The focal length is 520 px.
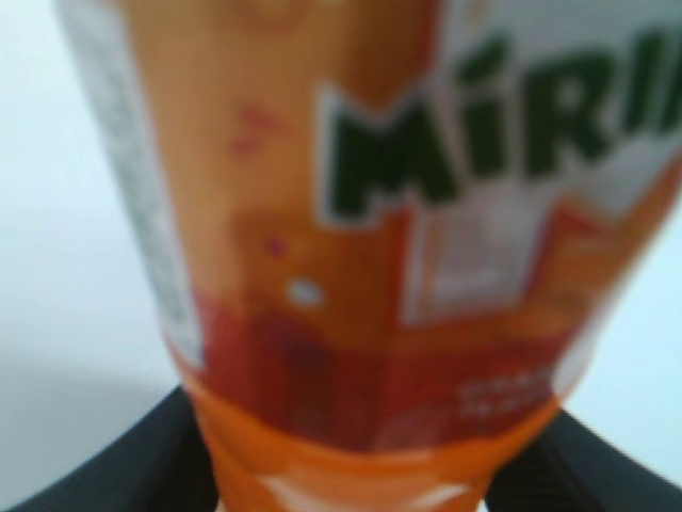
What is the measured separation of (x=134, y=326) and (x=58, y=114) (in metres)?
0.153

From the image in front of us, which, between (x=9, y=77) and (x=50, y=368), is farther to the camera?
(x=9, y=77)

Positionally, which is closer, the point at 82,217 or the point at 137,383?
the point at 137,383

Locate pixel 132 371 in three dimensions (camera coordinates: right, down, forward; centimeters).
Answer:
(-6.7, 4.2, 16.9)

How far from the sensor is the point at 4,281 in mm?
195

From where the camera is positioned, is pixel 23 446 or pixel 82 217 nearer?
pixel 23 446

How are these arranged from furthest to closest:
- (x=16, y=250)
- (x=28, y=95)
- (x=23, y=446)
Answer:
(x=28, y=95), (x=16, y=250), (x=23, y=446)

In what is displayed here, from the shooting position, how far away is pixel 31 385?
0.540 feet

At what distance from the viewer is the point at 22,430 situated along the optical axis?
0.505ft

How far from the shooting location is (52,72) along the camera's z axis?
30.5 cm

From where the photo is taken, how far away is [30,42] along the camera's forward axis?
1.084ft

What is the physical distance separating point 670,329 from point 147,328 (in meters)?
0.180

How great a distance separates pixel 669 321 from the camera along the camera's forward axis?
185mm

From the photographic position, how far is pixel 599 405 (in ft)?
0.537

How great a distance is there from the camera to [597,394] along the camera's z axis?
166mm

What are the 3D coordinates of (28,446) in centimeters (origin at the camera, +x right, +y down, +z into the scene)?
(-8.9, 5.9, 15.1)

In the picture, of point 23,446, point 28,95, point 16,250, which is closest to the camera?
point 23,446

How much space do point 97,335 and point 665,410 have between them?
0.604 ft

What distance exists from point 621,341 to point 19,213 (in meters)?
0.238

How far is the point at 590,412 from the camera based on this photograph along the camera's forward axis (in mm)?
162

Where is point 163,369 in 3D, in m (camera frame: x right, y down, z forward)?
(-0.057, 0.042, 0.169)

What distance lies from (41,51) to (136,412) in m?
0.262

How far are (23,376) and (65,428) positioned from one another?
0.026 m
